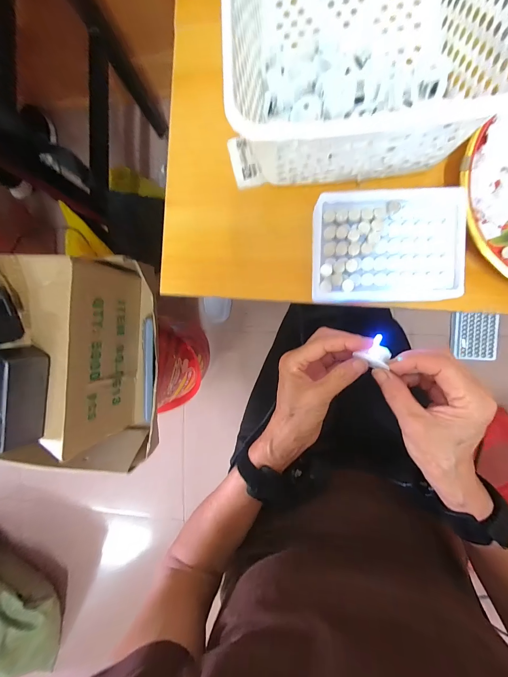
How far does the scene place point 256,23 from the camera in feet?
0.996

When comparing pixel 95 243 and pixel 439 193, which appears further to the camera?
pixel 95 243

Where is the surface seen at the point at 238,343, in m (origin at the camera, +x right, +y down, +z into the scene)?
(-0.047, 0.016, 0.856)

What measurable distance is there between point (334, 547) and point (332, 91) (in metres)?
0.463

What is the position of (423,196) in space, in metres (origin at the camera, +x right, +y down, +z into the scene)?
(0.154, -0.130, 0.258)

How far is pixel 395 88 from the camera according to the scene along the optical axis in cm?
26.9

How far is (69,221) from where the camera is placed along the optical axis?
0.753 meters

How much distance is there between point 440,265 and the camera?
0.263 meters

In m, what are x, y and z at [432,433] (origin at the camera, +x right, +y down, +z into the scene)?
(0.143, 0.076, 0.226)

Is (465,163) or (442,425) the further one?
(465,163)

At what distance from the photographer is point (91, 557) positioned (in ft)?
3.506

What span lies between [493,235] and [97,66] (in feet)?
2.440

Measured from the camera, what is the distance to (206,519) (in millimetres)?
296

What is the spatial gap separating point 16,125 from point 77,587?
1.365 meters

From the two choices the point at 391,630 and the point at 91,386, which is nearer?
the point at 391,630

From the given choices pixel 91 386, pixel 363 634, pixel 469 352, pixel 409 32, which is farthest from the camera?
pixel 469 352

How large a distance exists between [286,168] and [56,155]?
1.217 ft

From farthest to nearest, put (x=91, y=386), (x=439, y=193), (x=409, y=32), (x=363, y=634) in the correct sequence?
(x=91, y=386) → (x=409, y=32) → (x=439, y=193) → (x=363, y=634)

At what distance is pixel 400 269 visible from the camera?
0.268m

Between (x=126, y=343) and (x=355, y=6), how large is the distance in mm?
502

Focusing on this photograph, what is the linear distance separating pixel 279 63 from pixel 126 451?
569 millimetres

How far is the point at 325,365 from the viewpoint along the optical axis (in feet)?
0.968

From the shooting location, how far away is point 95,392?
0.411 metres
